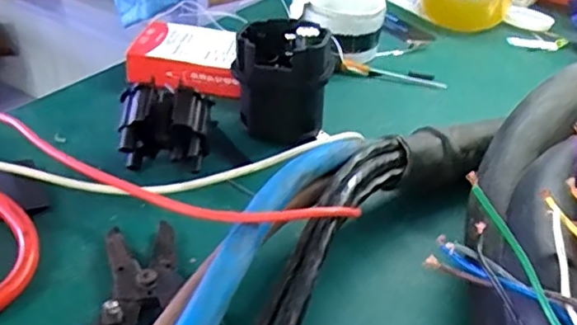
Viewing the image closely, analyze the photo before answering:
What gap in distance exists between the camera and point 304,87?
0.438m

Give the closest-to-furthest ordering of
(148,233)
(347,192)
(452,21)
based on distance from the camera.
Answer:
(347,192) → (148,233) → (452,21)

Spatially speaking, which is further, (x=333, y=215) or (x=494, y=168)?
(x=494, y=168)

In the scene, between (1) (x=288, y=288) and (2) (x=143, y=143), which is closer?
(1) (x=288, y=288)

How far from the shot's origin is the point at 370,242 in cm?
38.3

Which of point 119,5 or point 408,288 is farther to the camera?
point 119,5

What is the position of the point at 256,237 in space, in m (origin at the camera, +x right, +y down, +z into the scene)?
(-0.015, 0.036, 0.292)

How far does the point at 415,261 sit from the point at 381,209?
0.145 feet

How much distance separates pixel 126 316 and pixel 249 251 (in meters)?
0.074

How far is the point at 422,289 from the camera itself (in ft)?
1.168

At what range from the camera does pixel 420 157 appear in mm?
392

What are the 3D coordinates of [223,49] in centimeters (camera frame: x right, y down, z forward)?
(-5.7, -9.9, 53.8)

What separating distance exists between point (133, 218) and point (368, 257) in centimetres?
14.5

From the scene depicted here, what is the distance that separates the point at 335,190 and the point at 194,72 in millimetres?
224

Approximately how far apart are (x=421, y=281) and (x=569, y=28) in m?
0.477

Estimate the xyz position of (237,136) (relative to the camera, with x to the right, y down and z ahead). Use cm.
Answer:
(-3.9, -2.0, 46.9)

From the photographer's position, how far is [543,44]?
2.276 ft

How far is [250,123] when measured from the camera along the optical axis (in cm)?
46.4

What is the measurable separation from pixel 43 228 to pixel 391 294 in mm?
208

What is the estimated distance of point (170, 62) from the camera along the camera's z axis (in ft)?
1.689

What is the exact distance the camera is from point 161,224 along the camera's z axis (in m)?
0.368

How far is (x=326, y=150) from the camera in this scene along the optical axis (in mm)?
353

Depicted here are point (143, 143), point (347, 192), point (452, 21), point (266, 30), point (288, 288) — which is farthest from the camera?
point (452, 21)
